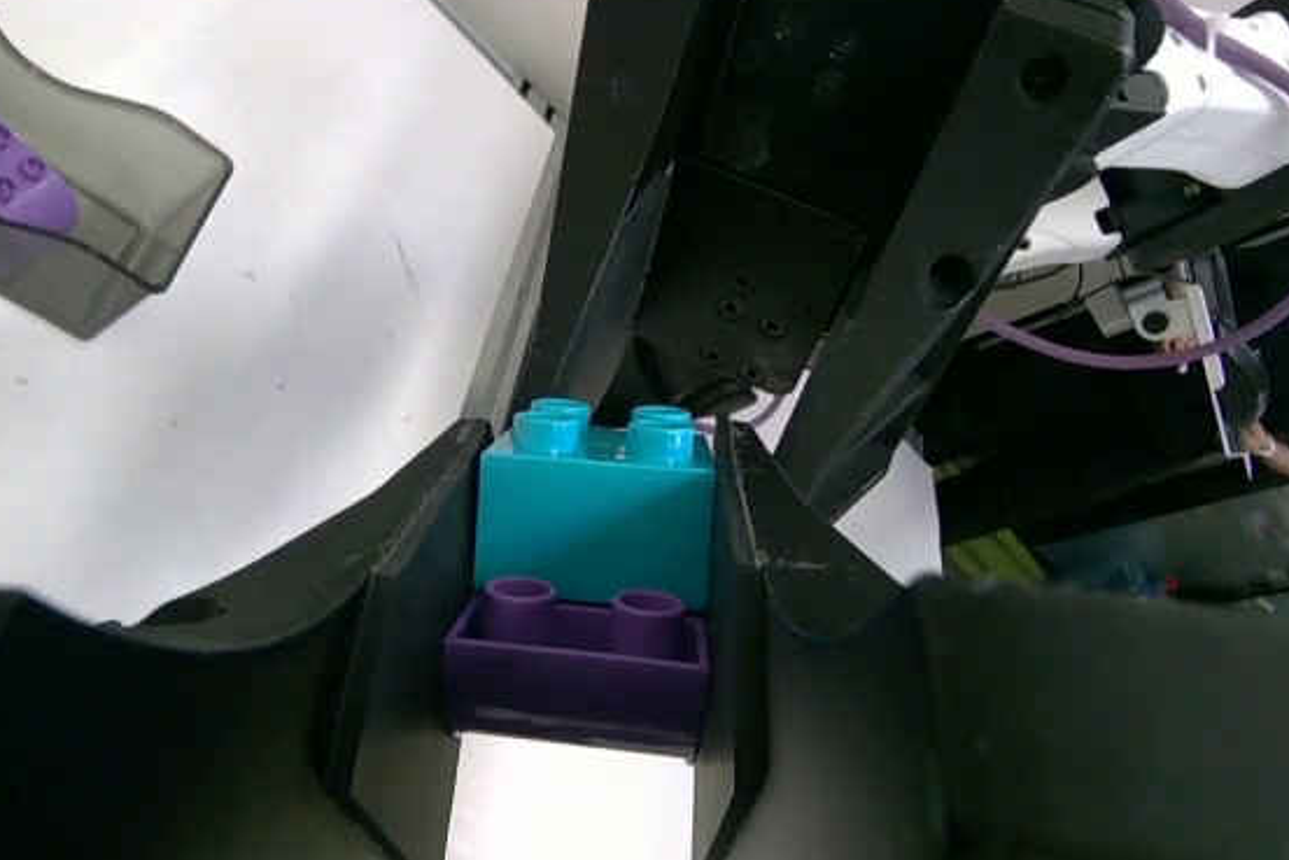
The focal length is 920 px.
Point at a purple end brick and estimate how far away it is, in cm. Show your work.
Position in the image: (541, 665)
Edges: (567, 741), (582, 606)
Size in pixels = √((582 − 567)² + (741 − 606)²) = 136 px
Real size ≈ 1.6 cm
Distance = focal length × real size / size in pixels = 920 × 1.6 / 136 = 10.8 cm
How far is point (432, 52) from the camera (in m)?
0.654
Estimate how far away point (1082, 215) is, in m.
0.476
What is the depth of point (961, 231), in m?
0.144
